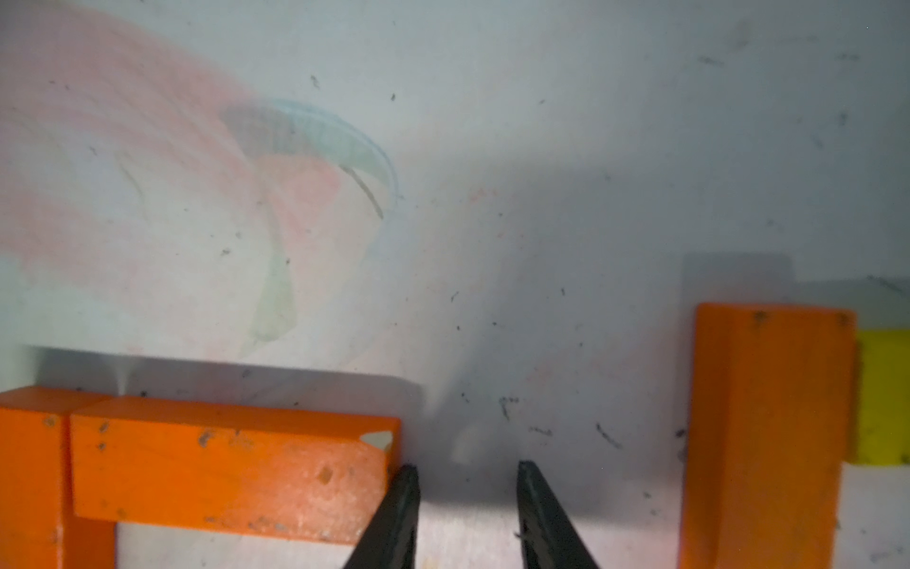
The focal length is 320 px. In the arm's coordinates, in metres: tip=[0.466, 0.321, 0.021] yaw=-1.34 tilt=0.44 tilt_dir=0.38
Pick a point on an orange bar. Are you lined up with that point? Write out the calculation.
Orange bar: at (279, 472)
Going straight down, the gripper lands at: (461, 472)
Gap right in the picture ≈ -0.048 m
Gap up in the picture ≈ 0.005 m
Picture right, in the arm's axes = (cos(yaw), sin(yaw)) = (cos(-1.34), sin(-1.34)) = (0.229, -0.973)
Picture up, in the arm's axes = (-sin(yaw), cos(yaw)) = (0.973, 0.229)
Move = gap right × picture right + gap up × picture up = -0.048 × (0.229, -0.973) + 0.005 × (0.973, 0.229) = (-0.006, 0.048) m
New position = tip + move = (0.466, 0.321) + (-0.006, 0.048) = (0.460, 0.369) m
Length of the move = √((-0.006)² + 0.048²) = 0.048 m
Lined up (within 0.02 m)? 0.048 ≥ 0.02, so no
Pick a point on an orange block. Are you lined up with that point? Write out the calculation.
Orange block: at (769, 423)
Going straight down, the gripper lands at: (461, 472)
Gap right in the picture ≈ 0.077 m
Gap up in the picture ≈ 0.022 m
Picture right, in the arm's axes = (cos(yaw), sin(yaw)) = (cos(-1.34), sin(-1.34)) = (0.229, -0.973)
Picture up, in the arm's axes = (-sin(yaw), cos(yaw)) = (0.973, 0.229)
Move = gap right × picture right + gap up × picture up = 0.077 × (0.229, -0.973) + 0.022 × (0.973, 0.229) = (0.039, -0.070) m
New position = tip + move = (0.466, 0.321) + (0.039, -0.070) = (0.505, 0.251) m
Length of the move = √(0.039² + (-0.070)²) = 0.080 m
Lined up (within 0.02 m)? 0.080 ≥ 0.02, so no
